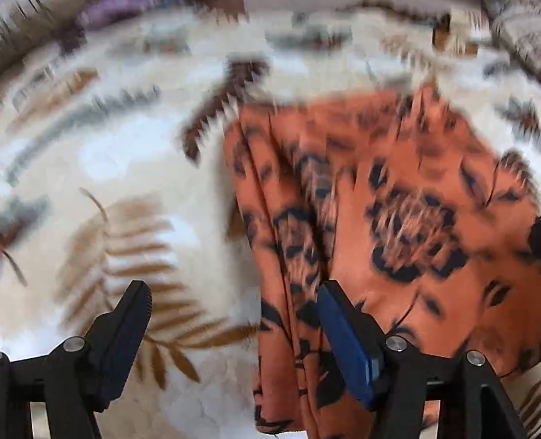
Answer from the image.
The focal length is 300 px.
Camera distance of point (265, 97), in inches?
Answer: 12.5 inches
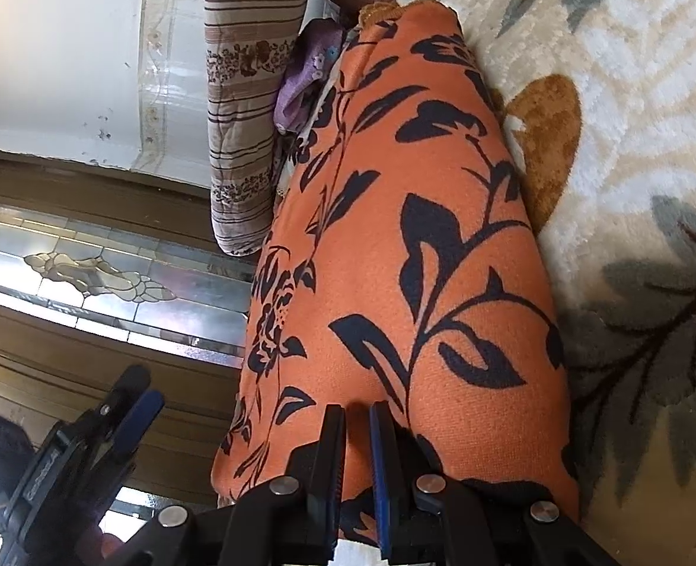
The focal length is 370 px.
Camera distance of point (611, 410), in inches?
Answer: 2.6 inches
